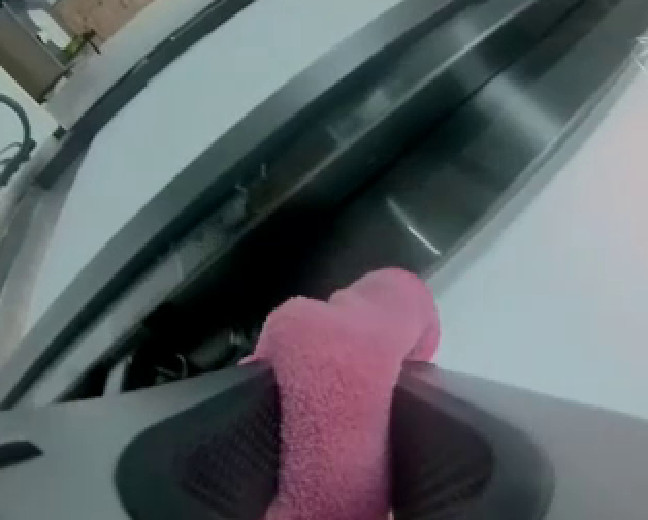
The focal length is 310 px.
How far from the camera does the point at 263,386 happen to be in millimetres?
91

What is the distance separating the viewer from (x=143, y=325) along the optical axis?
18.3cm

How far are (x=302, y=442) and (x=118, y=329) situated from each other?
0.17 metres

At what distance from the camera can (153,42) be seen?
75.00 inches

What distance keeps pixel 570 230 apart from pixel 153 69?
1.89 metres

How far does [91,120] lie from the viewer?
1.40 meters

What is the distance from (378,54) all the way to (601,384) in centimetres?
22.5

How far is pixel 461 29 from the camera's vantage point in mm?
170

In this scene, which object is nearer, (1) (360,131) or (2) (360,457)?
(2) (360,457)

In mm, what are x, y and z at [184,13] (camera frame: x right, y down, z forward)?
(-1118, -1859, 1858)

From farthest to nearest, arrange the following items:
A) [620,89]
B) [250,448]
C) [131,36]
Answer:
[131,36]
[620,89]
[250,448]

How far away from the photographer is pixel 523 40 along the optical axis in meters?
0.17

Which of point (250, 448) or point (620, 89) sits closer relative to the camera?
point (250, 448)

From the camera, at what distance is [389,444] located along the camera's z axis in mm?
98

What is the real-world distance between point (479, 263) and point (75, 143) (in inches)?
81.14

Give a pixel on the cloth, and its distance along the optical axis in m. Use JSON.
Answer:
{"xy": [335, 438], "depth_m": 0.091}

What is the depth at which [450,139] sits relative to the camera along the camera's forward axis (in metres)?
0.18

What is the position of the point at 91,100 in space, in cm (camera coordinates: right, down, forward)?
(-188.8, -119.7, 197.6)
